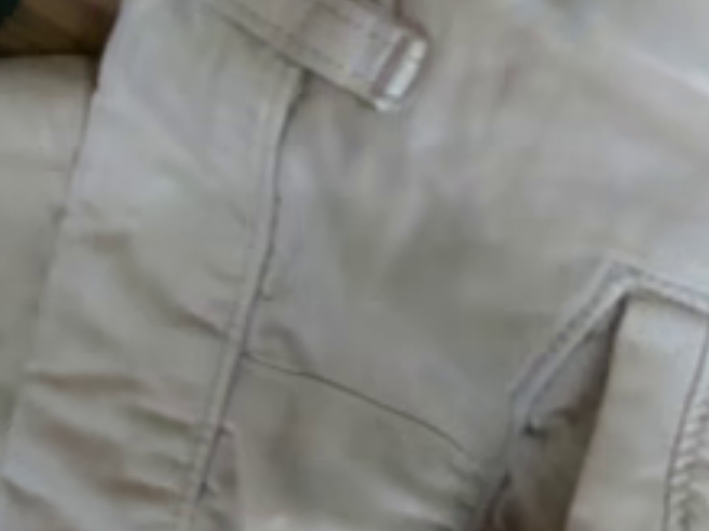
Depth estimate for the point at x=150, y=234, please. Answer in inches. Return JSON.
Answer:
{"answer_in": 7.9}
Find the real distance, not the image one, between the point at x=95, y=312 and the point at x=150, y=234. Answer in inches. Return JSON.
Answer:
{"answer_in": 0.8}
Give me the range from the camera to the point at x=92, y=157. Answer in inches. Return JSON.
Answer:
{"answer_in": 7.8}
